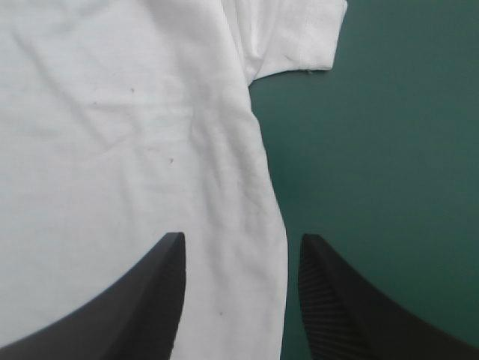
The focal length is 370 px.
Would turning the camera left reduce the error in centring the T-shirt near [132, 144]?
Answer:
Yes.
Is there more horizontal room between the T-shirt near [132, 144] and the right edge of the photo than between it and the left edge?
Answer:
Yes.
If you cut the photo in half but wanted to keep the part of the bare teal-green desk cover near [371, 139], which half would you throw away, left or right?
Answer:
Left.
